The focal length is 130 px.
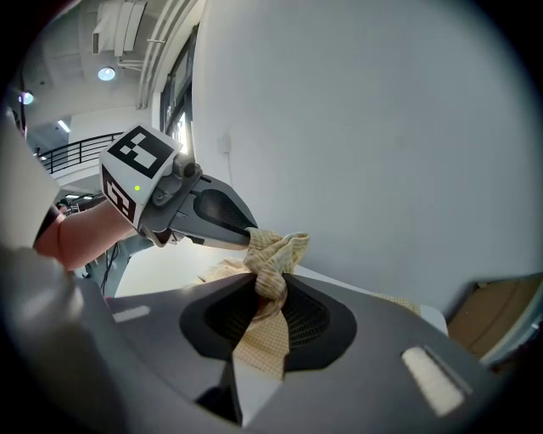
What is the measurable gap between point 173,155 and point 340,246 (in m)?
0.47

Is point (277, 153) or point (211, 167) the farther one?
point (211, 167)

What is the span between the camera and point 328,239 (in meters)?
0.42

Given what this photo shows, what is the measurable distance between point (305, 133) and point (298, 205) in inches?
9.68

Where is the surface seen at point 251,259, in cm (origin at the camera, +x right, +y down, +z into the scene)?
(-1.8, 3.9, 10.4)

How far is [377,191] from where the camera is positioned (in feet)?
0.95

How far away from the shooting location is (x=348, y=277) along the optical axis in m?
0.40

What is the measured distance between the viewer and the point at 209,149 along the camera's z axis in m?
0.71

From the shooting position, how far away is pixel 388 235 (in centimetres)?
29.4

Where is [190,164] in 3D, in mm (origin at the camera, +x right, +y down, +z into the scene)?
(-93, -56, 127)

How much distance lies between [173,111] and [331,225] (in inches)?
114.44

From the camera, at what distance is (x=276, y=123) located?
41.3 cm

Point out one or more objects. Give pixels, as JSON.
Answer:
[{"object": "fabric", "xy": [271, 251]}]

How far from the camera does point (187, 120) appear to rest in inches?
56.33

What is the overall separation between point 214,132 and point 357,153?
2.441 ft

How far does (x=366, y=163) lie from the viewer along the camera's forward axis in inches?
11.36

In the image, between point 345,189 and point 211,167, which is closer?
point 345,189

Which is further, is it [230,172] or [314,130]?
[230,172]
